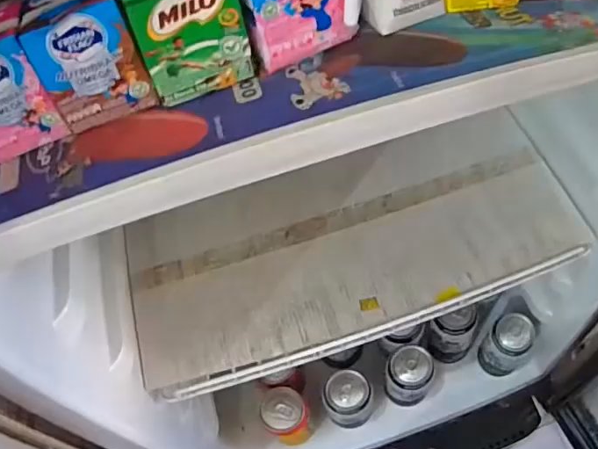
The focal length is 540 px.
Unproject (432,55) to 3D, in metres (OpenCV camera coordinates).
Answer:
(0.071, -0.090, 0.273)

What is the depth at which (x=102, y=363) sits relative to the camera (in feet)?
1.30

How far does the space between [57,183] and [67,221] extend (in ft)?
0.10

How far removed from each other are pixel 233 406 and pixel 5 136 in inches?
24.12

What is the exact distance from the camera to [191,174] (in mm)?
241

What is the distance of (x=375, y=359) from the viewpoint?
2.603ft

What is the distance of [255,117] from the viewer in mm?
264

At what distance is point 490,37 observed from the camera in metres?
0.28

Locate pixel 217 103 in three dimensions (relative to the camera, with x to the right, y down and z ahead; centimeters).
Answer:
(-4.2, -6.3, 27.4)

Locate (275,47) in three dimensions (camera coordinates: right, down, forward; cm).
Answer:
(-1.2, -9.1, 26.8)

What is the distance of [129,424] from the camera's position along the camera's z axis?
428 mm

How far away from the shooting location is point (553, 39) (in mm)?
270

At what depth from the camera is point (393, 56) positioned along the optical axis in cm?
27.7

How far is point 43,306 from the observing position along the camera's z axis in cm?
32.4
